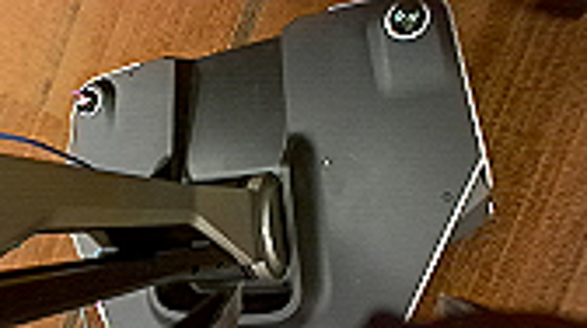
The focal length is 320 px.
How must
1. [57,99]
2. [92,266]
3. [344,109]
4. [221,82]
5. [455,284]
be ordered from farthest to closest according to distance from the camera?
[57,99] > [455,284] > [221,82] > [344,109] > [92,266]

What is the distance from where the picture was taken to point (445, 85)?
0.38 meters

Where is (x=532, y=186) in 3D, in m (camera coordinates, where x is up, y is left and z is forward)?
(-0.042, -0.438, 0.575)

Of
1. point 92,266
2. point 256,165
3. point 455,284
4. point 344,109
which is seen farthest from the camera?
point 455,284

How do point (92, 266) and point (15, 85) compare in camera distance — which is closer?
point (92, 266)

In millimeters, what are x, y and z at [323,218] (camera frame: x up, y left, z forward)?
(-66, -37, 383)

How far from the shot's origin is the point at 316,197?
1.281 feet

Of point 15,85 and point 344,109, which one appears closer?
point 344,109

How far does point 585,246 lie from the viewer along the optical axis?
1.798 feet

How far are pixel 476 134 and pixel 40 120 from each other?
3.893 feet

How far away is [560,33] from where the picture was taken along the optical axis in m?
0.57

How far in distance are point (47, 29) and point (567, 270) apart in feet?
4.86

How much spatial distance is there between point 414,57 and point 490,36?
33.4cm

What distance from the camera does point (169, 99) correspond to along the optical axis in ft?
1.67

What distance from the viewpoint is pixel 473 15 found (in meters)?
0.62

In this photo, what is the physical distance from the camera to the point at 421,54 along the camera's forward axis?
0.39 m

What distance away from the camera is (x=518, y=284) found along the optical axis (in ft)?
1.88

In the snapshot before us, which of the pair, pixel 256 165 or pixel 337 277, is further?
pixel 256 165

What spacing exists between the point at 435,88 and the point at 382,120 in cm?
7.1

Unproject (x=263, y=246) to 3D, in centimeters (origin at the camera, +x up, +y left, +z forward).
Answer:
(-9.0, 3.2, 34.5)

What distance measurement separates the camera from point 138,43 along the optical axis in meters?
0.88

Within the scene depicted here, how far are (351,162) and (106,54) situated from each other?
87.1 centimetres

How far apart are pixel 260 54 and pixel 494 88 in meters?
0.45
